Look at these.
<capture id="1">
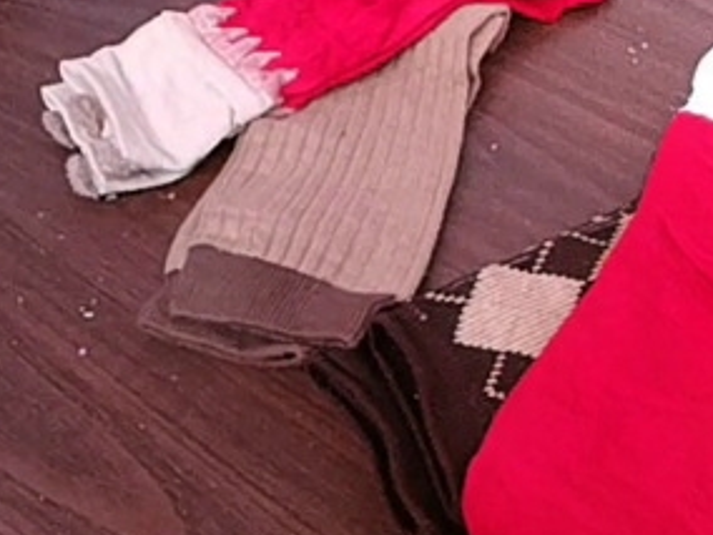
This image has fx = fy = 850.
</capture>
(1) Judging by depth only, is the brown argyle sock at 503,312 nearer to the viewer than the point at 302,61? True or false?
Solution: true
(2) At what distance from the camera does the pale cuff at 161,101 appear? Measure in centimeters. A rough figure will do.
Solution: 33 cm
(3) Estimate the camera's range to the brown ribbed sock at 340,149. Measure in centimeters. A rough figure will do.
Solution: 32 cm
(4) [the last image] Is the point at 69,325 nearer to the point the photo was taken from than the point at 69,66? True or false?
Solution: true
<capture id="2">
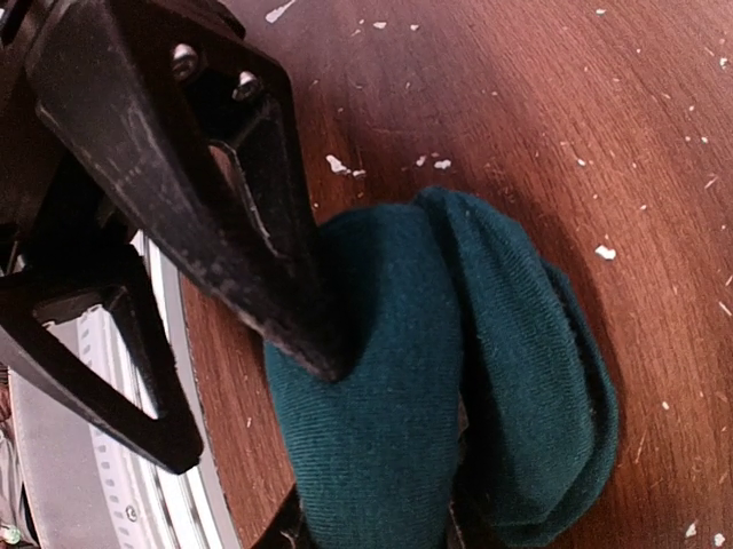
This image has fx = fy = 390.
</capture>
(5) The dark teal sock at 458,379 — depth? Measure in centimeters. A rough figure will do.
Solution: 7 cm
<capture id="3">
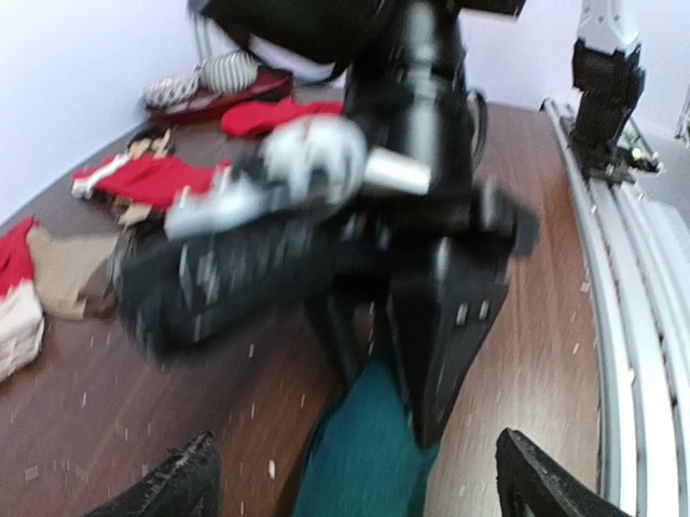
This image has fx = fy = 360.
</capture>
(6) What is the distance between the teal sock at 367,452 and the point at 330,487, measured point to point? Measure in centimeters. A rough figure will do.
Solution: 2 cm
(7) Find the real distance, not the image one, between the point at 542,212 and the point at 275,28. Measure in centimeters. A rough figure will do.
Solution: 27 cm
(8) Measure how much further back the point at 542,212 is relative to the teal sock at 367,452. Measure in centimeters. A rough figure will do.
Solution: 18 cm
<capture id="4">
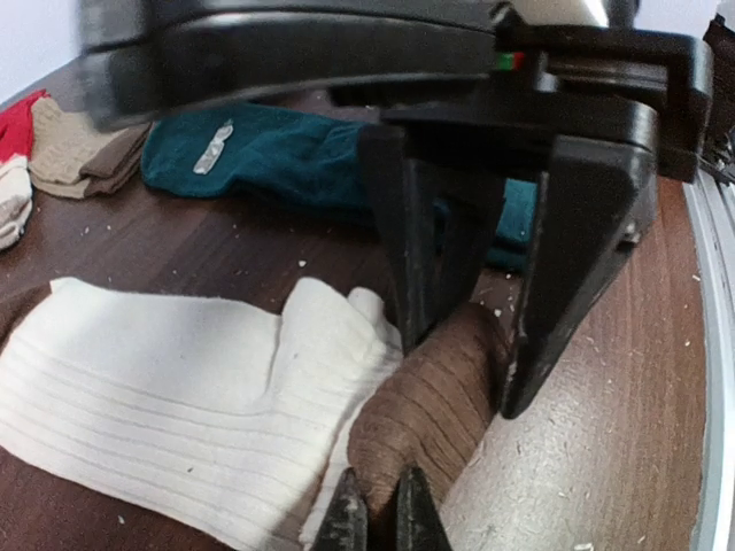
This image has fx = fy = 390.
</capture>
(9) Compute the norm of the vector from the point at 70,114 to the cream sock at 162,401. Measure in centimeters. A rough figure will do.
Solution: 28 cm
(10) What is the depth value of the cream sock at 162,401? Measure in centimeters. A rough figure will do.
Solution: 12 cm
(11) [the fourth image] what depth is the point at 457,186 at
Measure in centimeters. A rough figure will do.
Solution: 12 cm
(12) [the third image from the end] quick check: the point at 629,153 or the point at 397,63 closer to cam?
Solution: the point at 629,153
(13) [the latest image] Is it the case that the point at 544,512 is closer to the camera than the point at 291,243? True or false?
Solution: true
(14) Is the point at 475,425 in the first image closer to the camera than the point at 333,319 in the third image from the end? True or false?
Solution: false
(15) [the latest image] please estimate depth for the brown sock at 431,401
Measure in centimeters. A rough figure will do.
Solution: 10 cm
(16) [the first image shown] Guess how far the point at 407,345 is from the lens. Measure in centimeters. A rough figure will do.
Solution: 25 cm
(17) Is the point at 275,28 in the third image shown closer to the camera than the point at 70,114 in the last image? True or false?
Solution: true
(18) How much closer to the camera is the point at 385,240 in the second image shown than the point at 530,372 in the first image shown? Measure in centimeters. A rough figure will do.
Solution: 17 cm
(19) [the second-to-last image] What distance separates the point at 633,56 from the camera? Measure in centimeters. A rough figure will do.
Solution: 26 cm
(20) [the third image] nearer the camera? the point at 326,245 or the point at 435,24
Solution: the point at 326,245
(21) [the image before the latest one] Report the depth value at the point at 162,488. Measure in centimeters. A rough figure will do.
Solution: 6 cm
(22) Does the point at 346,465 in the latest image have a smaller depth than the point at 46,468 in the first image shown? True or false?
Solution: true
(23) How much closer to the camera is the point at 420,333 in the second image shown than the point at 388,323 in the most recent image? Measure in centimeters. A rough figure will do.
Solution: 7 cm
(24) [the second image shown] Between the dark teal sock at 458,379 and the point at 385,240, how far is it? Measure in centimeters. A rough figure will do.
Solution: 3 cm
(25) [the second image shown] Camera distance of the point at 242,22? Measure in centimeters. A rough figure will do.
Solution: 17 cm
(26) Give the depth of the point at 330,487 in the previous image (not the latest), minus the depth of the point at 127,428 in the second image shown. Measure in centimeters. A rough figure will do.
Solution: 3 cm
